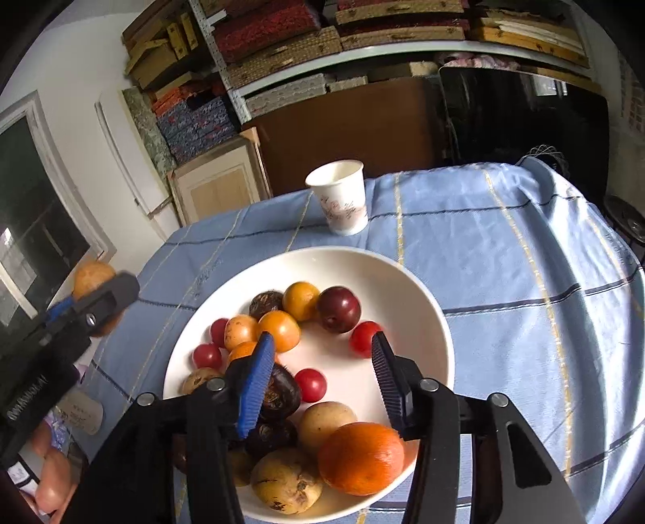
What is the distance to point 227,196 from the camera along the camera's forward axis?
47.02 inches

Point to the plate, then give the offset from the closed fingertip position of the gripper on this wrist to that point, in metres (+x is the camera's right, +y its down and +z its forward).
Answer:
(403,274), offset (0.067, -0.037, 0.077)

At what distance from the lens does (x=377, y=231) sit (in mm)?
316

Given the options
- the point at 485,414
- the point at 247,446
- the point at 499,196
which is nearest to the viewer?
the point at 485,414

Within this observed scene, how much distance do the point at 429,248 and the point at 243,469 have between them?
11.09 inches

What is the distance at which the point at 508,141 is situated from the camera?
0.717 meters

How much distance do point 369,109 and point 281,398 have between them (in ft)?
3.584

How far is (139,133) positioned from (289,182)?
1020mm

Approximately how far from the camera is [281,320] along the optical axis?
0.204 meters

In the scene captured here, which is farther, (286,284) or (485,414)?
(286,284)

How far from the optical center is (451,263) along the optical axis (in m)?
0.243

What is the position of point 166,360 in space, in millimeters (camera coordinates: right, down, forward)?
(-204, 110, 261)

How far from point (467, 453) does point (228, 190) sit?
52.74 inches

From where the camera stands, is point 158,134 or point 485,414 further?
point 158,134

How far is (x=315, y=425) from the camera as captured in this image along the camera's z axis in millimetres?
136

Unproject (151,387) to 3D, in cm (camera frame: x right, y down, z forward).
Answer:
(-22.0, 14.2, 23.5)

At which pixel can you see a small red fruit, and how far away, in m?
(365, 338), 0.186 m

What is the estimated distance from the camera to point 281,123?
3.244ft

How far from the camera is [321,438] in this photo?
0.127 meters
